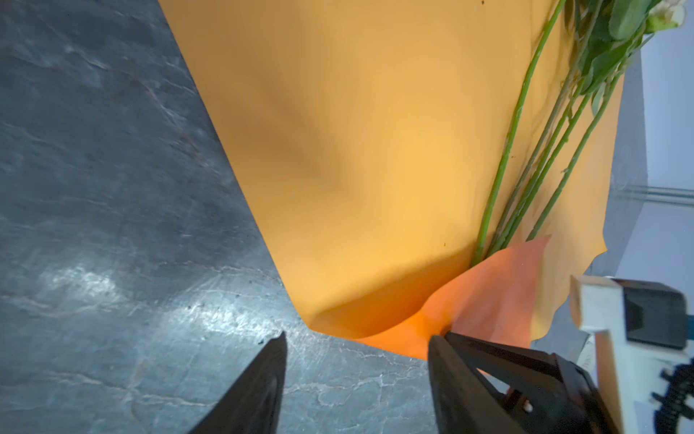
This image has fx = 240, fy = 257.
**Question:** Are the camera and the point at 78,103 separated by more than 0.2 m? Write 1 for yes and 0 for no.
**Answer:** 0

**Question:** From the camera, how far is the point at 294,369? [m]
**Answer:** 0.157

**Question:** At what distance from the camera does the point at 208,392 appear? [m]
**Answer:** 0.132

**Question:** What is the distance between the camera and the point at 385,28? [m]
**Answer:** 0.145

